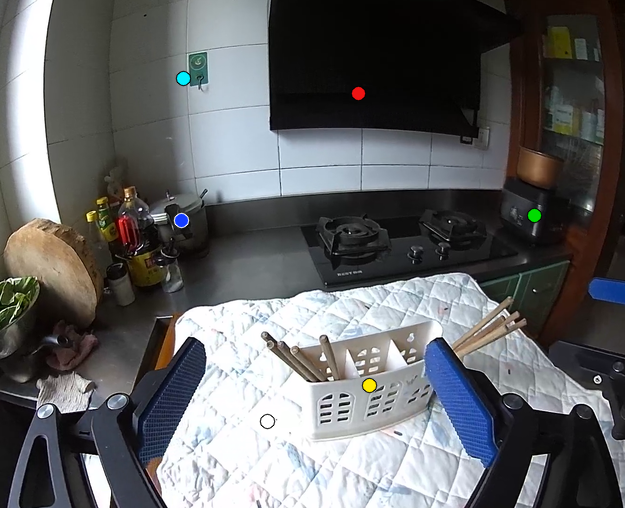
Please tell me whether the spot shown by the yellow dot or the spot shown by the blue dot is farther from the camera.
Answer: The spot shown by the blue dot
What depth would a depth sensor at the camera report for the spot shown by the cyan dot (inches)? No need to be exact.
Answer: 33 in
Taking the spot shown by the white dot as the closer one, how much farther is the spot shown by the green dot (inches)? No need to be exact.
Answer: 20 in
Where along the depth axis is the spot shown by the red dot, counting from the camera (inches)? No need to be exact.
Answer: 36 in
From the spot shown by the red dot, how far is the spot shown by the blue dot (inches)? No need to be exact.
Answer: 29 in
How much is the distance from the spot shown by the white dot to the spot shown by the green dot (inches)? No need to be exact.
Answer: 45 in
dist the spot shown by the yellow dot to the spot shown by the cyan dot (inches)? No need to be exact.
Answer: 43 in
